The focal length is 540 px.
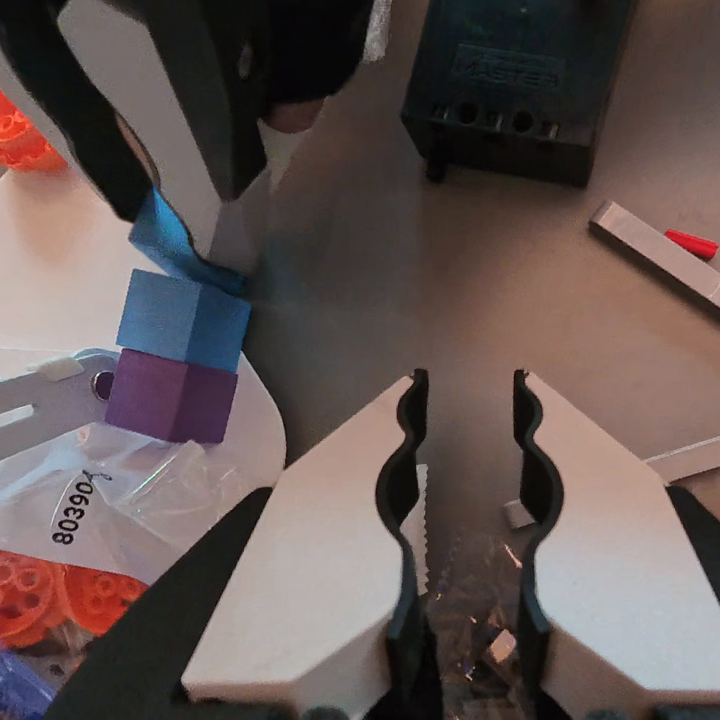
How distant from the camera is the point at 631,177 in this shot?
0.535 feet

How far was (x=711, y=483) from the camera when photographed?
0.459ft

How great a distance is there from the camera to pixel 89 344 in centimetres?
22.8

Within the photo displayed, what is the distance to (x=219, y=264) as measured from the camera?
0.616ft

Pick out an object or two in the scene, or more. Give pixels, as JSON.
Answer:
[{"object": "crinkled clear bag", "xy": [467, 626]}]

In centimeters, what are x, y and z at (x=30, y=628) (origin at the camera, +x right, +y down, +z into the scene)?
(-10.9, 9.5, 20.0)

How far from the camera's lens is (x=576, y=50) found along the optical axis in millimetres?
152

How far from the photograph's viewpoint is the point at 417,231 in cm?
18.9

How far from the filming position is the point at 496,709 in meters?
0.142

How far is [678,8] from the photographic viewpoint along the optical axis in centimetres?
16.5

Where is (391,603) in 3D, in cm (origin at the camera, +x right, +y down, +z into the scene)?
(0.5, 3.4, 7.0)
